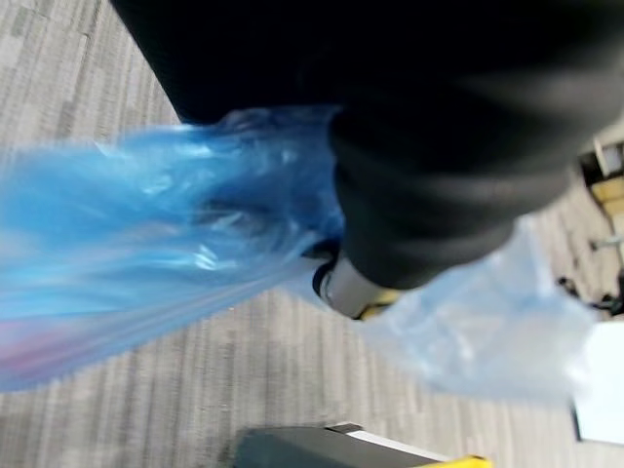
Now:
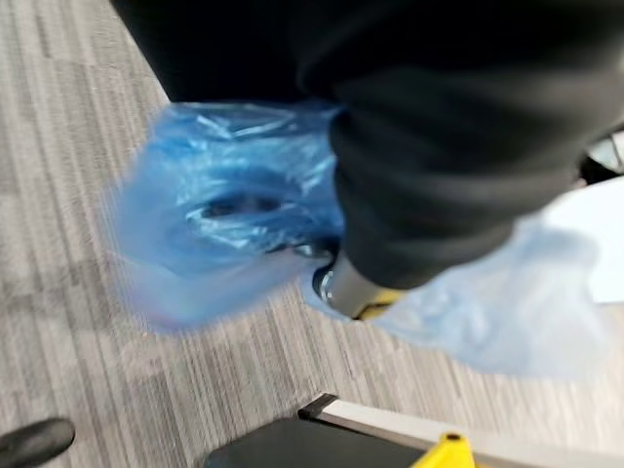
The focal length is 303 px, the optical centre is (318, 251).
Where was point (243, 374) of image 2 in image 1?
[289, 373]
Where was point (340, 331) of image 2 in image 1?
[373, 372]
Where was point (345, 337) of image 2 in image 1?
[376, 381]
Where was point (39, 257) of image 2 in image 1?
hidden
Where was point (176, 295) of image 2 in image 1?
hidden
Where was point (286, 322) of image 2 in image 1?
[331, 343]
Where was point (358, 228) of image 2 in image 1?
on the gripper
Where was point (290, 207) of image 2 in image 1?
moved
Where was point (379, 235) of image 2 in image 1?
on the gripper
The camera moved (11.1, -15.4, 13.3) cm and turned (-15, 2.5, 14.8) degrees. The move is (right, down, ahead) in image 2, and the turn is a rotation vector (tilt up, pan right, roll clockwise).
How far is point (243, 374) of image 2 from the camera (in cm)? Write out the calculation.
Match in image 1: (289, 373)
Lens distortion: small
Corrected for the turn = (289, 373) rotated by (15, -2.5, -14.8) degrees = (298, 294)
Disparity in y = 294 − 374 = -80 px
Pixels from centre = 294 − 251 = 43 px
Depth = (focal length × move down − pixels from centre × move ahead) / disparity = (303 × (-15.4) − 43 × 13.3) / (-80) = (-4666.2 − 571.9) / (-80) = -5238.1 / (-80) = 65.5 cm
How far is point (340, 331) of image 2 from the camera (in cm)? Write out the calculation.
Match in image 1: (373, 372)
Lens distortion: small
Corrected for the turn = (373, 372) rotated by (15, -2.5, -14.8) degrees = (374, 272)
Disparity in y = 272 − 331 = -59 px
Pixels from centre = 272 − 251 = 21 px
Depth = (focal length × move down − pixels from centre × move ahead) / disparity = (303 × (-15.4) − 21 × 13.3) / (-59) = (-4666.2 − 279.3) / (-59) = -4945.5 / (-59) = 83.8 cm
